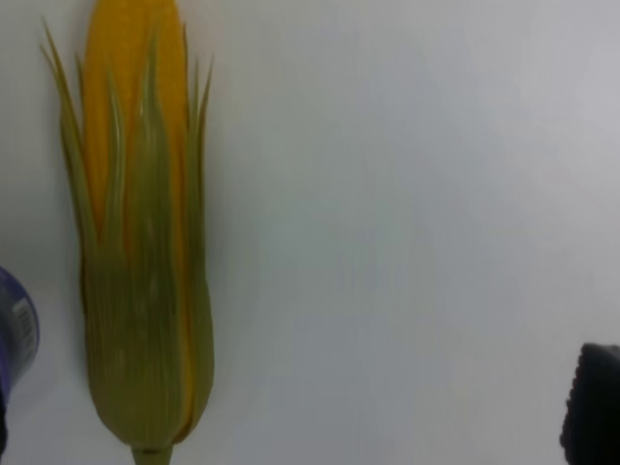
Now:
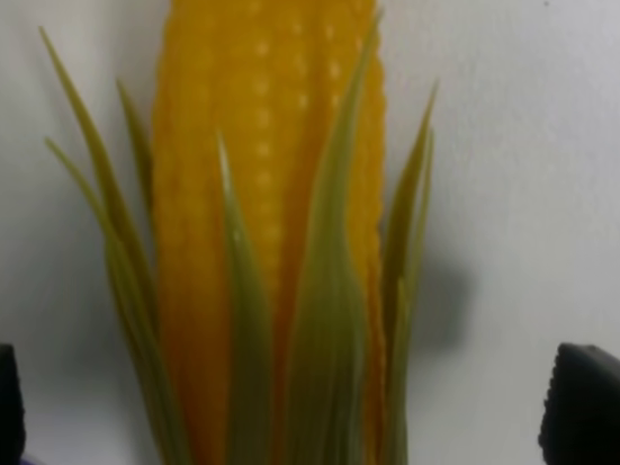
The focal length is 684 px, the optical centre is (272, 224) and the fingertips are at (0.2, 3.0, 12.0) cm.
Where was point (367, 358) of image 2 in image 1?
[173, 173]
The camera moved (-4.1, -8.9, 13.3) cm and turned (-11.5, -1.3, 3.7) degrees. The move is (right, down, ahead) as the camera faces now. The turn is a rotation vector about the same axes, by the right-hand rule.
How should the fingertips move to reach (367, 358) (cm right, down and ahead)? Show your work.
Match in image 1: (173, 173)
Lens distortion: small
Without the rotation = (173, 173) rotated by (11.5, 1.3, -3.7) degrees = (178, 38)
Parallax in y = 38 - 358 = -320 px
Pixels from centre = 38 - 224 = -186 px
Depth = (focal length · move down - pixels from centre · move ahead) / parallax = (684 · (-8.9) - (-186) · 13.3) / (-320) = (-6087.6 - (-2473.8)) / (-320) = -3613.8 / (-320) = 11.3 cm
Right of the camera = (x - centre x) · depth / focal length = (367 - 272) · 11.3 / 684 = 1.6 cm
Down from the camera = (y - centre y) · depth / focal length = (358 - 224) · 11.3 / 684 = 2.2 cm
From the fingertips = (right, down, depth) - fingertips = (1.6, 2.2, 11.3) - (0.2, 3.0, 12.0) = (1.4, -0.8, -0.7) cm
Between the fingers? maybe
